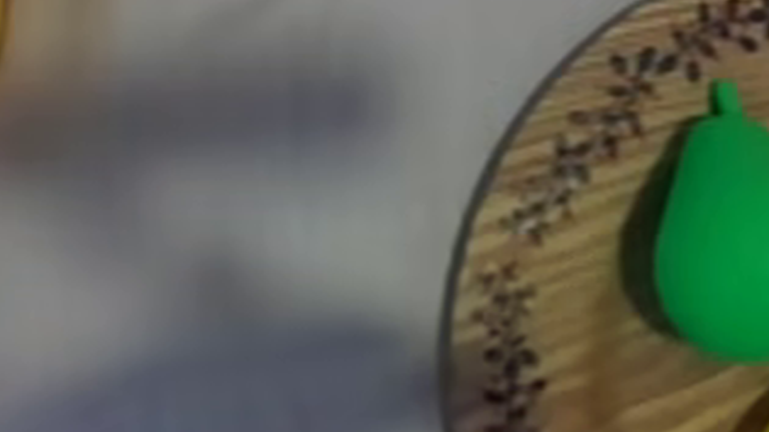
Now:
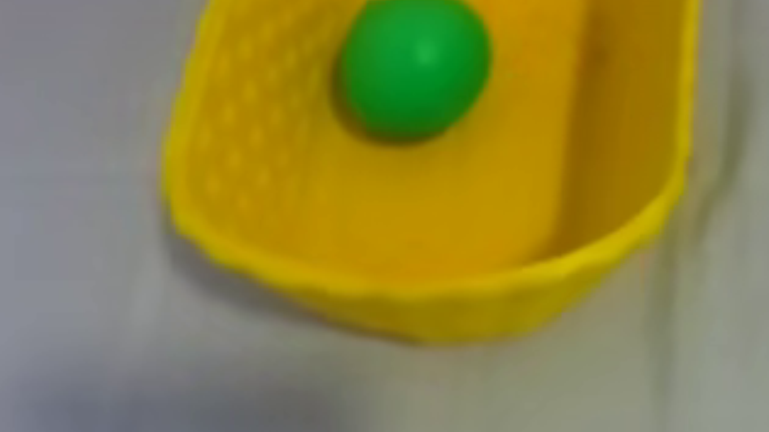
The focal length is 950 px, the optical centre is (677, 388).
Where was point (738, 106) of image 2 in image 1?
out of view
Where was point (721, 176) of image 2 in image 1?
out of view
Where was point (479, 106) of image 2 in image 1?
out of view
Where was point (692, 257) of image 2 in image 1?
out of view
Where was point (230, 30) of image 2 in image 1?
out of view
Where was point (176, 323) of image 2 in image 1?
out of view
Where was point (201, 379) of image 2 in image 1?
out of view
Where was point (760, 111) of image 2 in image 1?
out of view
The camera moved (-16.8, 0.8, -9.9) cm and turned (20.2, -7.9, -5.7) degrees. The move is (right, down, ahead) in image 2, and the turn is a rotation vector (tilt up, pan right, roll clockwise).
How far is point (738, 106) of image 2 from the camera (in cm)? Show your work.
In image 1: out of view, so can't triangulate
Estimated depth ≈ 46.5 cm
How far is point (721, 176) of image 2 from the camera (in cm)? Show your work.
In image 1: out of view, so can't triangulate
Estimated depth ≈ 45.7 cm
